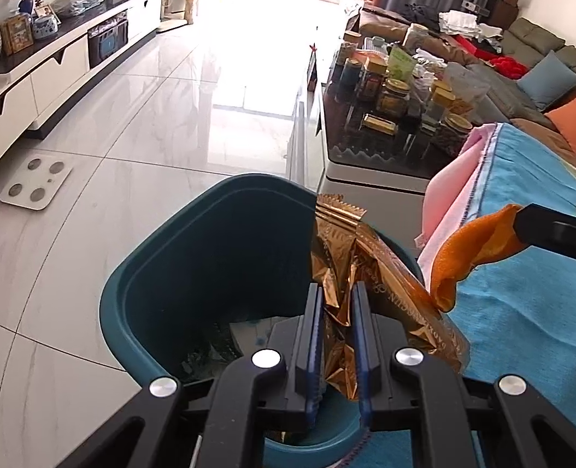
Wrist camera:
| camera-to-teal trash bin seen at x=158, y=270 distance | 9.3 in |
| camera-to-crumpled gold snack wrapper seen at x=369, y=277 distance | 4.8 in |
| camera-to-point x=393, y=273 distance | 4.7 in |
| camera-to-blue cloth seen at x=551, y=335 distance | 6.1 in |
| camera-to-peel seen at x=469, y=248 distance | 5.3 in |
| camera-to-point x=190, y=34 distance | 88.8 in |
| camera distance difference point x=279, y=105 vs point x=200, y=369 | 54.4 in |
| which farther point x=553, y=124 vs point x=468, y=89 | point x=553, y=124 |
